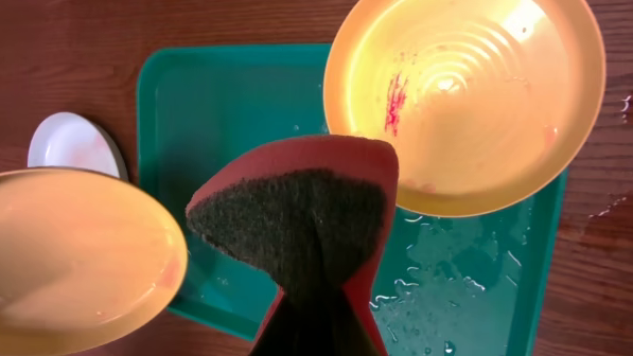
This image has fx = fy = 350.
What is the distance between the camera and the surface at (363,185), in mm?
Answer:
Looks like 83 millimeters.
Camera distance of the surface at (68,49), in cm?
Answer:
Its depth is about 44.3 centimeters.
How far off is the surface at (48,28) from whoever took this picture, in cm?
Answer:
Estimated at 45.3 centimeters.
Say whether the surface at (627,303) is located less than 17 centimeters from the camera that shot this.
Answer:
no
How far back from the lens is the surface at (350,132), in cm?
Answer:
About 29.5 centimeters from the camera.
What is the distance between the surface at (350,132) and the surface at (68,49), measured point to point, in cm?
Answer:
Around 40.4 centimeters, point to point.
